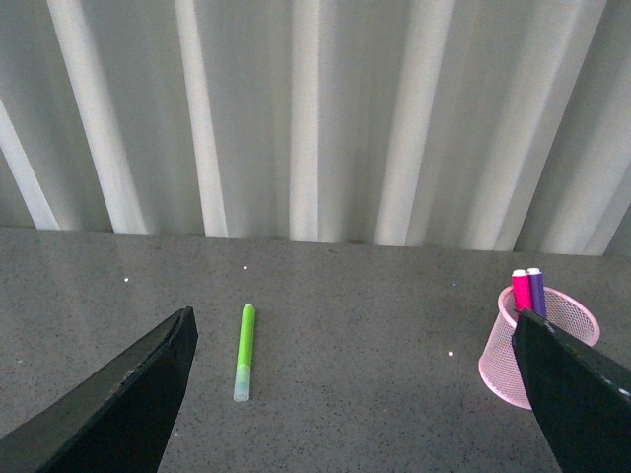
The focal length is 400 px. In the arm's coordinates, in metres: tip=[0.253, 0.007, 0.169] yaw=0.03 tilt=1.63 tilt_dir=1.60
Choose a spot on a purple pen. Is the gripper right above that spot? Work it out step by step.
Purple pen: pixel (535, 276)
Where the gripper would land: below the picture
Gap right in the picture ≈ 0.204 m
Gap up in the picture ≈ 0.237 m
Picture right, in the arm's axes = (cos(yaw), sin(yaw)) = (cos(0.03), sin(0.03)) = (1.000, 0.030)
Picture up, in the arm's axes = (-sin(yaw), cos(yaw)) = (-0.030, 1.000)
Move = gap right * picture right + gap up * picture up = 0.204 * (1.000, 0.030) + 0.237 * (-0.030, 1.000) = (0.197, 0.243) m
Goal = tip + move = (0.253, 0.007) + (0.197, 0.243) = (0.450, 0.250) m
Length of the move = sqrt(0.197^2 + 0.243^2) = 0.313 m
Lined up (within 0.02 m)? 0.313 >= 0.02, so no
